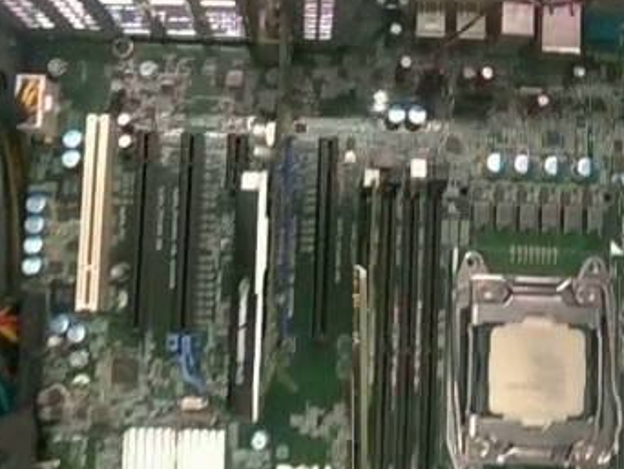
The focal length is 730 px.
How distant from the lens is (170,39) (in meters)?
0.33

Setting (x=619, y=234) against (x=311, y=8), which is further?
(x=619, y=234)

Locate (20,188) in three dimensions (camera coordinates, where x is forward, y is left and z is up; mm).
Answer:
(324, 130, 20)

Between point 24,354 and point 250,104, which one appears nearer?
point 24,354

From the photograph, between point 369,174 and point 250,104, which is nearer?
point 369,174

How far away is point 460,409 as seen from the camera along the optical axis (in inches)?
12.69

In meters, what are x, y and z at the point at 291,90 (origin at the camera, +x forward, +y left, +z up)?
(0.334, 0.010, 0.067)

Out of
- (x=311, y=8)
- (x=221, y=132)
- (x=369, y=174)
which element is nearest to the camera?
(x=311, y=8)

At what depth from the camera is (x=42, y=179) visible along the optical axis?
1.079 ft

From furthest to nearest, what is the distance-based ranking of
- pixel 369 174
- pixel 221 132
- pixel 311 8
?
pixel 221 132 → pixel 369 174 → pixel 311 8

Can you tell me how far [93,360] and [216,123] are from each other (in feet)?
0.40

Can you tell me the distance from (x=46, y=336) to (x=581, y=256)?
0.24 metres

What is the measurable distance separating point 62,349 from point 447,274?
0.18 meters

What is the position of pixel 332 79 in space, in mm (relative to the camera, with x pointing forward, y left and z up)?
(335, -10, 72)

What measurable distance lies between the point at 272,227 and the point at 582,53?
18.0 centimetres

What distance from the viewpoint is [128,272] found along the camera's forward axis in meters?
0.33

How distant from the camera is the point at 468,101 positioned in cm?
33.3

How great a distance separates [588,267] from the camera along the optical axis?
329 mm

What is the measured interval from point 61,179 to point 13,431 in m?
0.11

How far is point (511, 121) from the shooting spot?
334 mm

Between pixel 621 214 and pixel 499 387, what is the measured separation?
0.10 metres

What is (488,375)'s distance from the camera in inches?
12.62

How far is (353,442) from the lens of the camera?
32.6 cm
